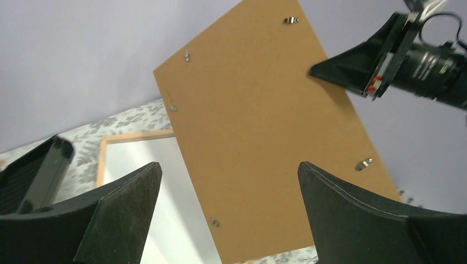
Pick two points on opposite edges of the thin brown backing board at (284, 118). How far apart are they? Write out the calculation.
Physical span ≈ 29.6 cm
Opposite edges: (188, 169), (342, 89)
Span in pixels = √((342 − 188)² + (169 − 89)²) = 174 px
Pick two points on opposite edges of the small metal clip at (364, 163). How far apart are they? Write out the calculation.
Physical span ≈ 2.4 cm
Opposite edges: (356, 169), (372, 159)
Span in pixels = √((372 − 356)² + (169 − 159)²) = 19 px
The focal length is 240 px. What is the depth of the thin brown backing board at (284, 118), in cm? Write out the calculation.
Distance from the camera = focal length × physical span ÷ span in pixels = 240 × 29.6 ÷ 174 = 40.8 cm
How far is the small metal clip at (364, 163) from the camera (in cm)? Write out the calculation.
Distance from the camera = focal length × physical span ÷ span in pixels = 240 × 2.4 ÷ 19 = 30.3 cm
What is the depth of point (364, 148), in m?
0.31
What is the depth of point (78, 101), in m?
0.67
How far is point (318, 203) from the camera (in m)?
0.12
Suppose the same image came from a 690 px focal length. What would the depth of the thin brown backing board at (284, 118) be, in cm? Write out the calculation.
Distance from the camera = focal length × physical span ÷ span in pixels = 690 × 29.6 ÷ 174 = 117.4 cm
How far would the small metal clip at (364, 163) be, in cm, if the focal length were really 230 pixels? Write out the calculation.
Distance from the camera = focal length × physical span ÷ span in pixels = 230 × 2.4 ÷ 19 = 29.1 cm
